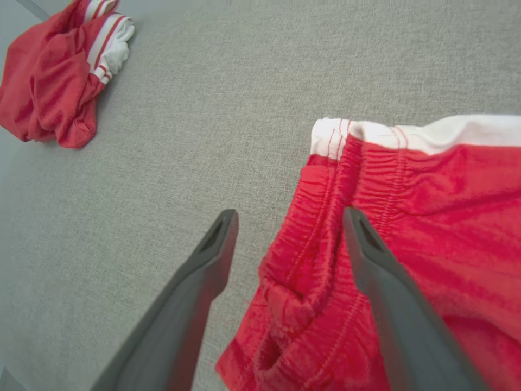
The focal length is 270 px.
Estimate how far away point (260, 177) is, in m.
0.18
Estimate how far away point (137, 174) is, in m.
0.23
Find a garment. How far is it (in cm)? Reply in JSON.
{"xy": [69, 53], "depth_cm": 27.0}
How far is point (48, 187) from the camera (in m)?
0.29
